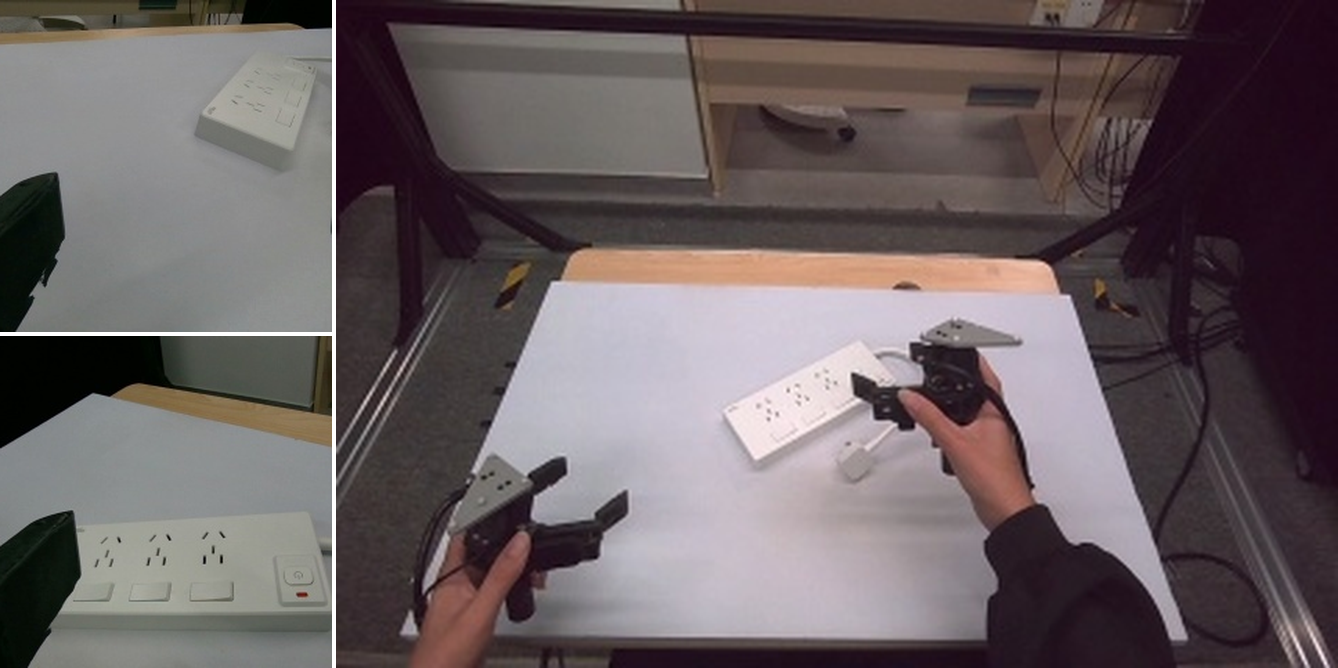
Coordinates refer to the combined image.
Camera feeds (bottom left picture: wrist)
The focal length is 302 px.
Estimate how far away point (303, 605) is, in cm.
18.6
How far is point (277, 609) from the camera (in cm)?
18.8
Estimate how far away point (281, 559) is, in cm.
21.1
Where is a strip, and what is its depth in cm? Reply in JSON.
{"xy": [201, 575], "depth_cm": 21.5}
